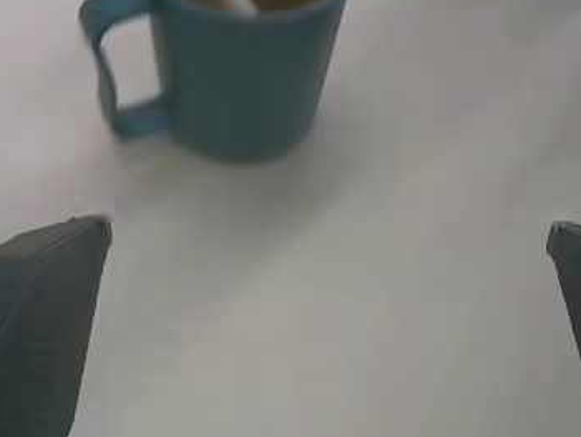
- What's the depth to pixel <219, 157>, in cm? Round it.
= 30
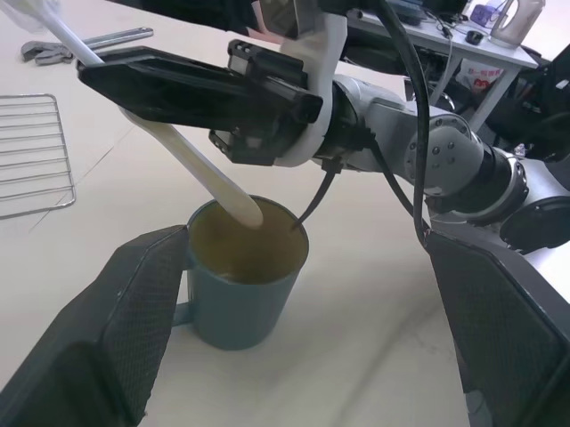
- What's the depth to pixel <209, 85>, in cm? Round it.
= 16
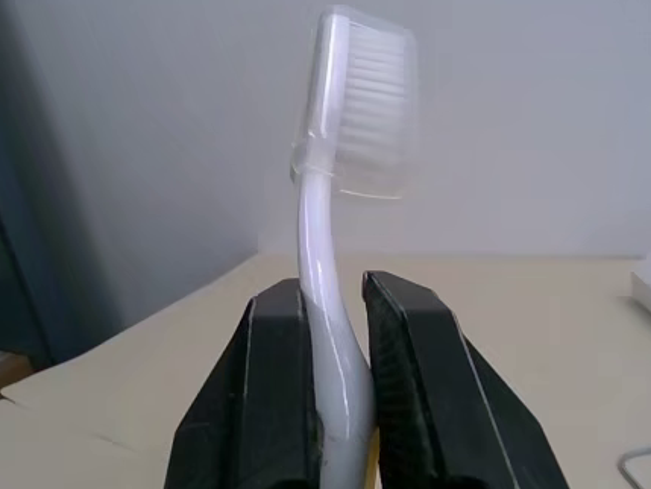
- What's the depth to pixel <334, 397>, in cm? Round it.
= 8
